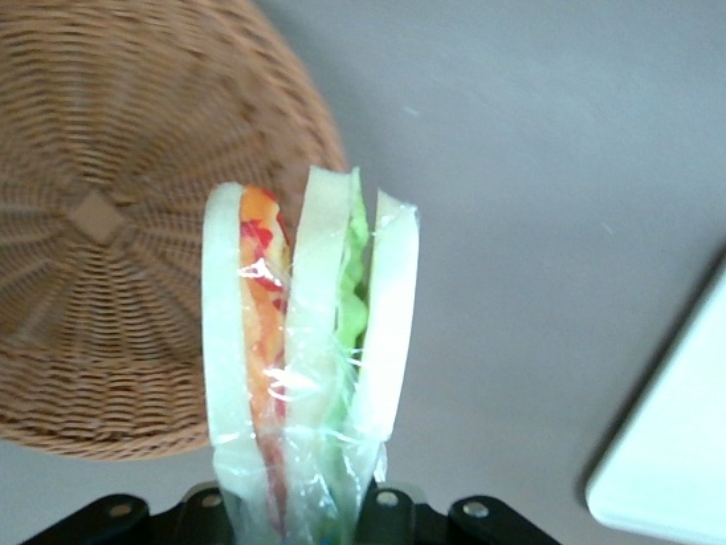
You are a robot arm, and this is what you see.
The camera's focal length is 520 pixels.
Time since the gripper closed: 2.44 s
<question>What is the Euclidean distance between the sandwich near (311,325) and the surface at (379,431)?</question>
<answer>28 mm</answer>
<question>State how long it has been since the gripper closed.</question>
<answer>2.44 s</answer>
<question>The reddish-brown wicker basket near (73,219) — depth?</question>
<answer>300 mm</answer>
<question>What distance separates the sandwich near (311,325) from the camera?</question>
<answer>112 mm</answer>
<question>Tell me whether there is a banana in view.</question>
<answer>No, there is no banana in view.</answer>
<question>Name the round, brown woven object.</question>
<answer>A wicker basket.</answer>
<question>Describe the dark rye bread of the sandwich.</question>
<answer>The sandwich's bread is actually white, not dark rye.</answer>
